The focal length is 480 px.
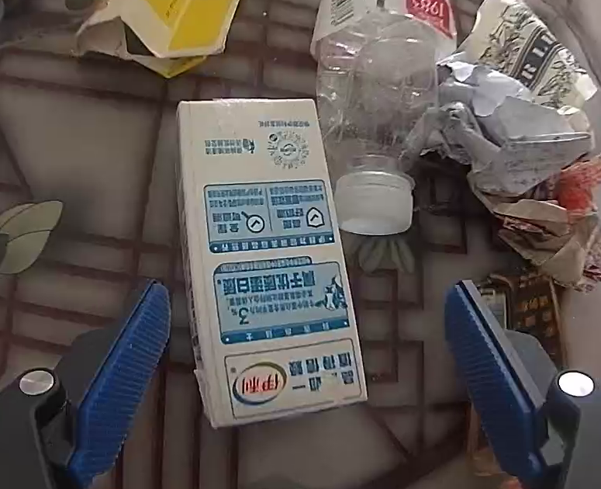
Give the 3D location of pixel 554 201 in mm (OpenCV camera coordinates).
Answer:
(114, -16, 191)

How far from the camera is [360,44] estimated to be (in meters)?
0.187

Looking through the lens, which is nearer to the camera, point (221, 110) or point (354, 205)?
point (221, 110)

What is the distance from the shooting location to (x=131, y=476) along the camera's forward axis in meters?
0.157

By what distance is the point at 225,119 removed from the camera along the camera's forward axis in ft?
0.528

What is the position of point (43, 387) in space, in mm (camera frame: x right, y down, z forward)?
(-46, 28, 75)

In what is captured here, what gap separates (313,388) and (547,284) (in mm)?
117

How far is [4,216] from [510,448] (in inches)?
7.41

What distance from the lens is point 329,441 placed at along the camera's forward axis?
7.14 inches

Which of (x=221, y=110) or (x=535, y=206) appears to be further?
(x=535, y=206)

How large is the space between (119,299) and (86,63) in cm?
10.9

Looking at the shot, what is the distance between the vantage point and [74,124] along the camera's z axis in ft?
0.606

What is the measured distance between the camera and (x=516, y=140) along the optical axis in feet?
0.579

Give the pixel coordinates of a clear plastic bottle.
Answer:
(378, 50)

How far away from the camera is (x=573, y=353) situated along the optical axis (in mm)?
224

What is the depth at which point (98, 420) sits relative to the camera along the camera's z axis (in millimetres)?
78

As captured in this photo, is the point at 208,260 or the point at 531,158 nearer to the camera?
the point at 208,260

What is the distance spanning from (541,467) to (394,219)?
5.15 inches
